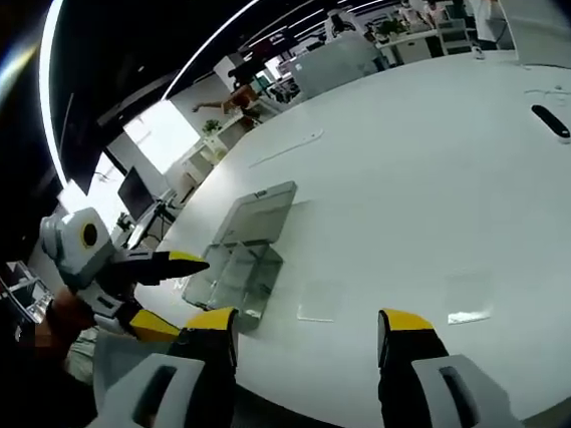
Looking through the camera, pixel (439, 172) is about 24 centimeters away.
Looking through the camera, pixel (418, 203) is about 23 centimeters away.
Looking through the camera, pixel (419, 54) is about 161 centimeters away.
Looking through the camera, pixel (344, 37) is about 83 centimeters away.
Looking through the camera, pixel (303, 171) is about 47 centimeters away.
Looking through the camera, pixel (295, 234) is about 34 centimeters away.
